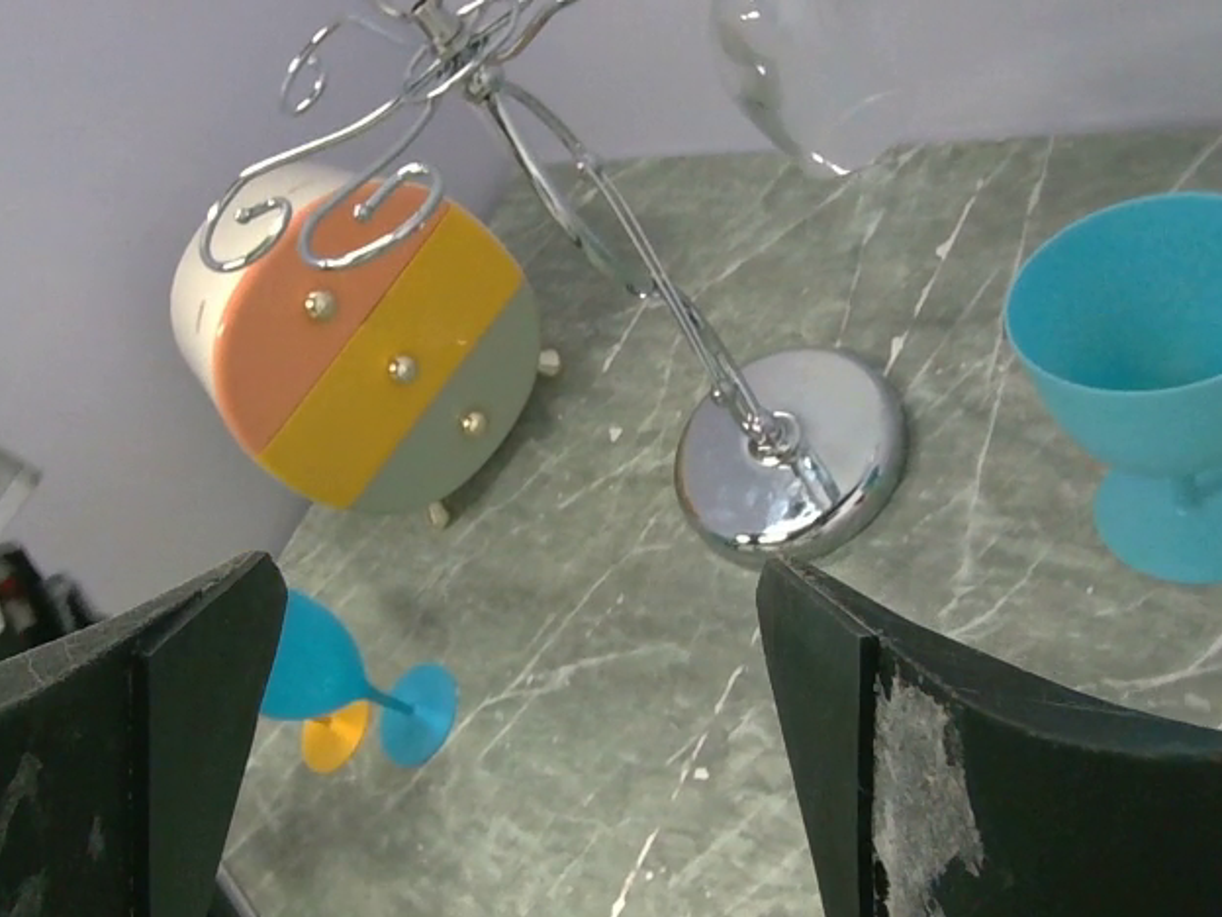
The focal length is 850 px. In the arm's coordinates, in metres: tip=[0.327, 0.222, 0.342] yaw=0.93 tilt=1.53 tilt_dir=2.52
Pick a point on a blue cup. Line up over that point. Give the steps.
Blue cup: at (1162, 298)
Spot straight below the gripper: (977, 896)
Gap right in the image ≈ 0.145 m
Gap up in the image ≈ 0.165 m
Image right, in the arm's axes = (cos(yaw), sin(yaw)) = (cos(0.93), sin(0.93)) = (0.598, 0.802)
Image up, in the arm's axes = (-sin(yaw), cos(yaw)) = (-0.802, 0.598)
Move = gap right * image right + gap up * image up = 0.145 * (0.598, 0.802) + 0.165 * (-0.802, 0.598) = (-0.046, 0.215) m
Target = tip + move = (0.327, 0.222) + (-0.046, 0.215) = (0.281, 0.437) m
Distance to move = sqrt((-0.046)^2 + 0.215^2) = 0.220 m
Lined up before the move (within 0.02 m)? 0.220 >= 0.02, so no
